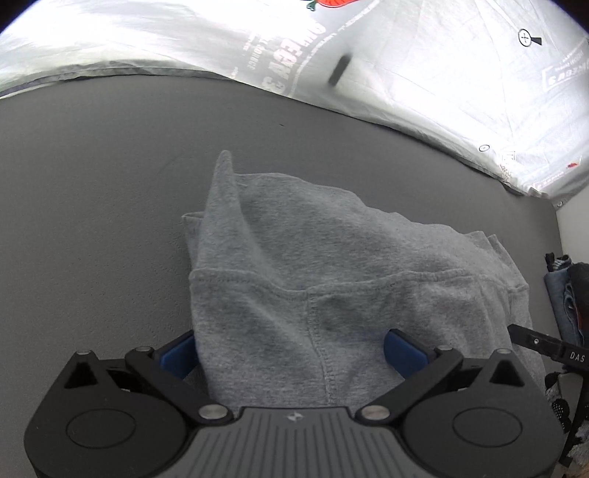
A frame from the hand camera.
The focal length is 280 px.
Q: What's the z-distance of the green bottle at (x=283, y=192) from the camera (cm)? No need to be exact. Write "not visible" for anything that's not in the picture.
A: not visible
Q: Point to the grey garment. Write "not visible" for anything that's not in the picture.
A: (x=331, y=279)
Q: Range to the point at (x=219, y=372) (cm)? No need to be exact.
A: 11 cm
